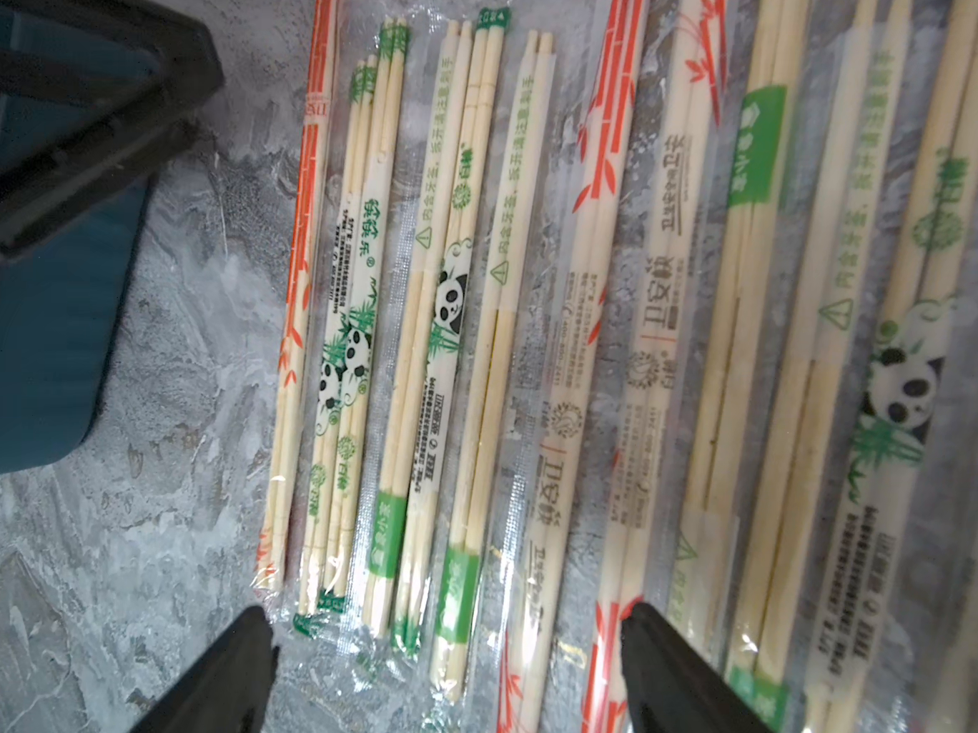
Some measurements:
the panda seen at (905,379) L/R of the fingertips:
right
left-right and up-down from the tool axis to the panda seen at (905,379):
right 10 cm, then up 4 cm
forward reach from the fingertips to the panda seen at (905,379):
3 cm
